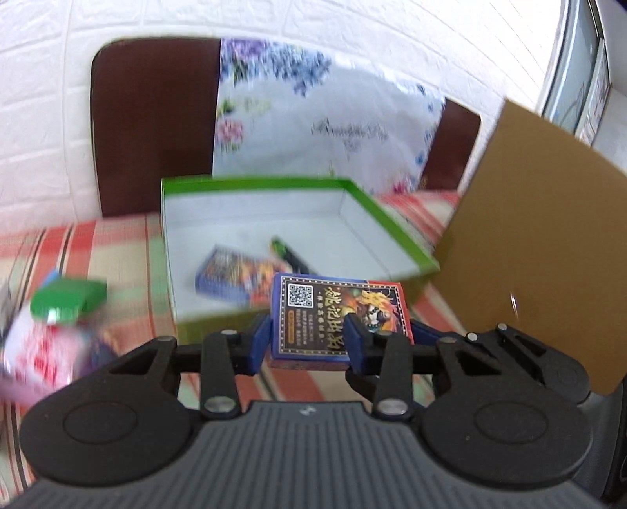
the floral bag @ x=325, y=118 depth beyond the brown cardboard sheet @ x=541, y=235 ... 19.6 cm.
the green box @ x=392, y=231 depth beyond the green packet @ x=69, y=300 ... 18.1 cm.
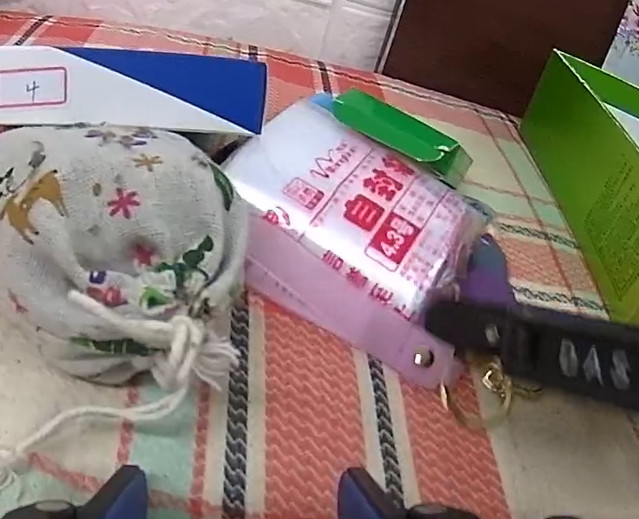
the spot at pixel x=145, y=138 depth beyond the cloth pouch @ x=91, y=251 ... 2.6 cm.
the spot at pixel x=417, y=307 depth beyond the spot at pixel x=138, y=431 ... 4.9 cm.
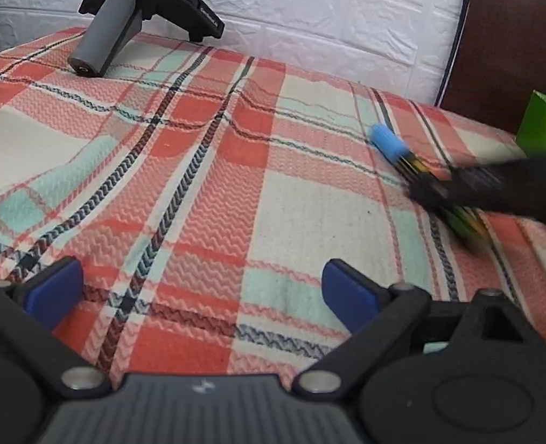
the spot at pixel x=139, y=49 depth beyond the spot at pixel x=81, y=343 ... 24.6 cm.
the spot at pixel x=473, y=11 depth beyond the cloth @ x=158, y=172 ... 19.0 cm.
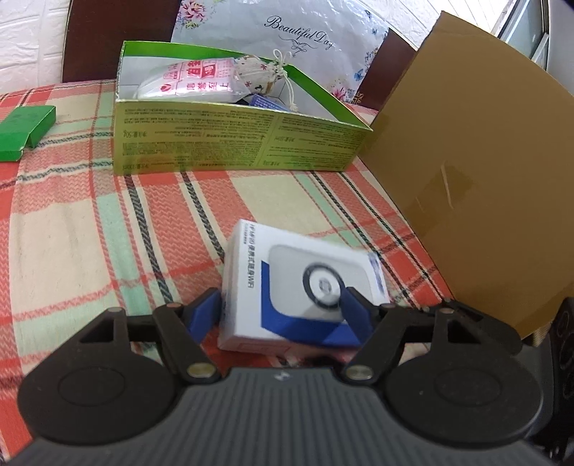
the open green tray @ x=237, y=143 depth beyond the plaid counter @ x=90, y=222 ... 7.2 cm.
